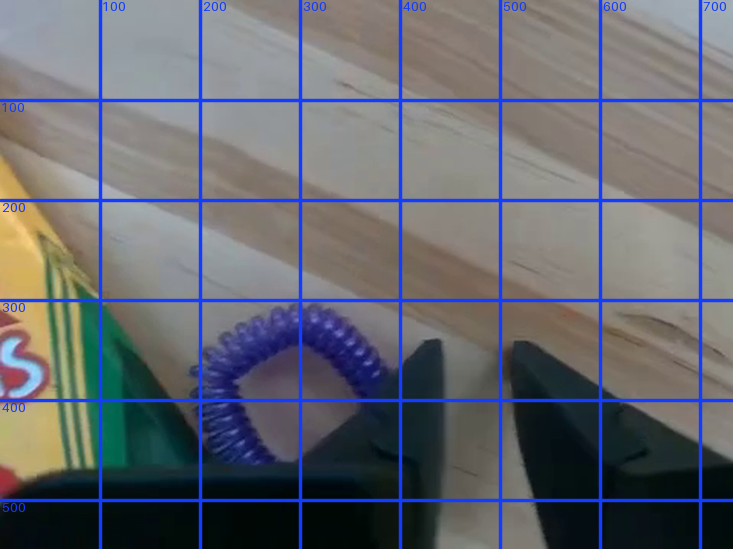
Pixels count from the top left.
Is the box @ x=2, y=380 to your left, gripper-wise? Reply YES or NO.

YES.

